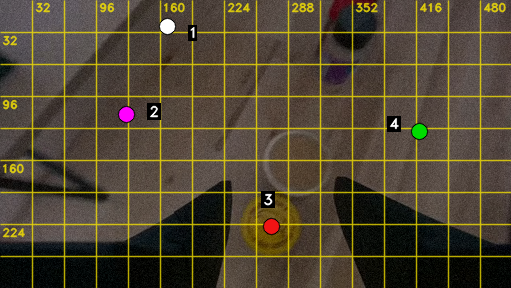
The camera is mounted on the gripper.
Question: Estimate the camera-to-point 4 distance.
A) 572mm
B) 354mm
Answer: B

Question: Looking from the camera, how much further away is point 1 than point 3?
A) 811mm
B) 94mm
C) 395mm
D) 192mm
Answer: D

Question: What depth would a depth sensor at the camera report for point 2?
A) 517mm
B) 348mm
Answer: B

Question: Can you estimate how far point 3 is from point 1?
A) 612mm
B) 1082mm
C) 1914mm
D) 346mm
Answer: D

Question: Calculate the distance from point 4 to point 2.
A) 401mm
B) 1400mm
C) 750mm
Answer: A

